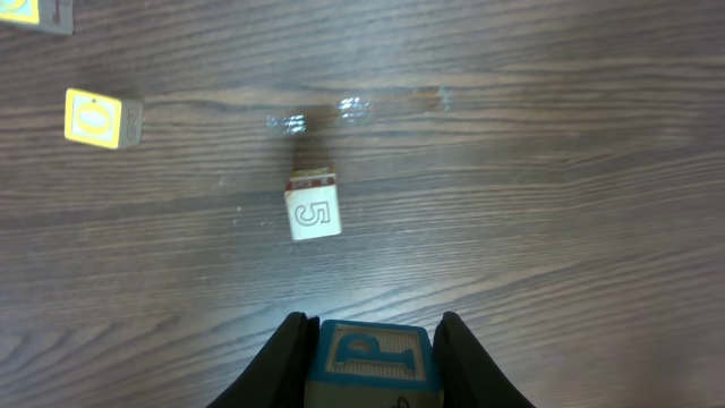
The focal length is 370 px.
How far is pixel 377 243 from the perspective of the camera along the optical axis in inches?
11.38

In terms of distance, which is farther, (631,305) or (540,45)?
(631,305)

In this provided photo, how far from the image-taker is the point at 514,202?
29.3 cm

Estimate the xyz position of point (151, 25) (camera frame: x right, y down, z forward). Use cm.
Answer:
(-13.7, -11.5, 23.4)

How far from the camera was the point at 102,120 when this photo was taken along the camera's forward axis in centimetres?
21.8

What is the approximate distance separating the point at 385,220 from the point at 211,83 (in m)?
0.16

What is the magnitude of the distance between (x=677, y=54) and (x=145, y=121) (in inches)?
15.48

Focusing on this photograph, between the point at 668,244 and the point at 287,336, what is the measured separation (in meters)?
0.37

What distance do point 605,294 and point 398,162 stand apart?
8.85 inches

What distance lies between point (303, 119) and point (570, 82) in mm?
201

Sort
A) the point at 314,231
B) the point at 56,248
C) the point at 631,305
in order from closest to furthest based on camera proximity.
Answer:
the point at 314,231 → the point at 56,248 → the point at 631,305

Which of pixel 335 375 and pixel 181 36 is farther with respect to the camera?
pixel 181 36

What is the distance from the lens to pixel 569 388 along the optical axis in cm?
34.6

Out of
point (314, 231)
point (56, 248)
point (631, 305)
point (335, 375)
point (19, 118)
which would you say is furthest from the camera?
point (631, 305)

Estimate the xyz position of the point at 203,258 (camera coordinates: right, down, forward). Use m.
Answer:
(-0.121, 0.041, 0.277)

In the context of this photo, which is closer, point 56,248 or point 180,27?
point 180,27

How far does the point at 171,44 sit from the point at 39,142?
0.11 meters

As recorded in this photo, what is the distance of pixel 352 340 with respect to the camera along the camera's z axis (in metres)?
0.09

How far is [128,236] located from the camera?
266mm

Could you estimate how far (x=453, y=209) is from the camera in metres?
0.29

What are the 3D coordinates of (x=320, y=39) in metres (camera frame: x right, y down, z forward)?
(-0.030, -0.112, 0.248)

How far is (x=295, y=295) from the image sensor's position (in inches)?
11.51

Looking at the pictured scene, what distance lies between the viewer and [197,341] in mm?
293
